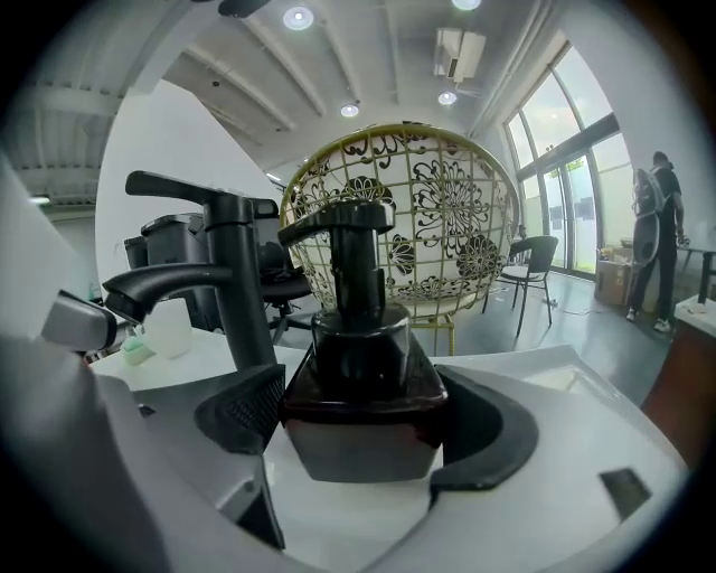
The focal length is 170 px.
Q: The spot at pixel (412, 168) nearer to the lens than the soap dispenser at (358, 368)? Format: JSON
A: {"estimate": false}
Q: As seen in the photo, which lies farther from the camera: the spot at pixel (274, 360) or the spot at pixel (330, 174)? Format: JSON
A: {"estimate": "spot at pixel (330, 174)"}
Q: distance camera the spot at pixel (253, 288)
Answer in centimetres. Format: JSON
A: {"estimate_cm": 12.7}
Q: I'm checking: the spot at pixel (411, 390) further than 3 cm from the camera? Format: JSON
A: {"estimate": true}
